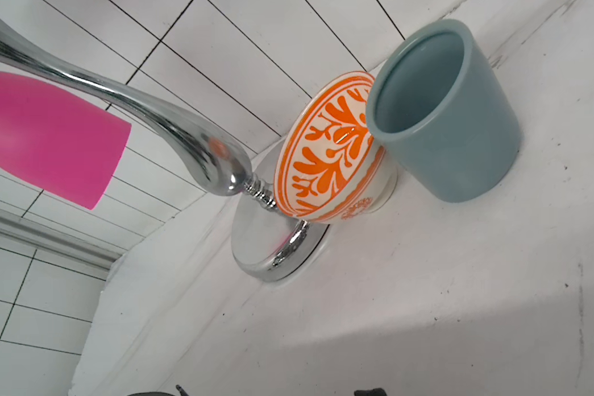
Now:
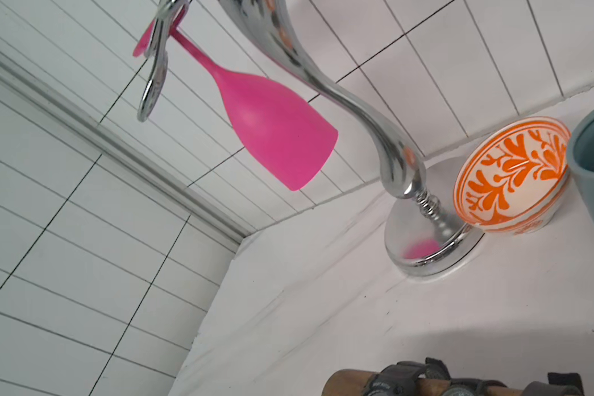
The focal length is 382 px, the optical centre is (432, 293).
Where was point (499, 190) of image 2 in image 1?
[336, 166]
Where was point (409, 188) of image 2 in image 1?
[233, 182]
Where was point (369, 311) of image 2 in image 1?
[228, 330]
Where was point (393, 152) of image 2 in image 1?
[195, 144]
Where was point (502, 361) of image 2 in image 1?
[352, 370]
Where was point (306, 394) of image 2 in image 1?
out of view
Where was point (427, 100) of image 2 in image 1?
[258, 71]
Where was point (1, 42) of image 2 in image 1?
out of view
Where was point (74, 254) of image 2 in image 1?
out of view
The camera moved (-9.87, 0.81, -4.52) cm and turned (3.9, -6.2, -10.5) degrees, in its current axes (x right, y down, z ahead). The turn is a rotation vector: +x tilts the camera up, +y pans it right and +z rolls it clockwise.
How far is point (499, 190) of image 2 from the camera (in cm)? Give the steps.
Match in image 1: (336, 166)
Lens distortion: small, but non-square pixels can throw off triangulation
Estimated depth ≈ 39.2 cm
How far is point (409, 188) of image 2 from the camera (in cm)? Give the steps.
Match in image 1: (233, 182)
Lens distortion: small, but non-square pixels can throw off triangulation
Estimated depth ≈ 40.2 cm
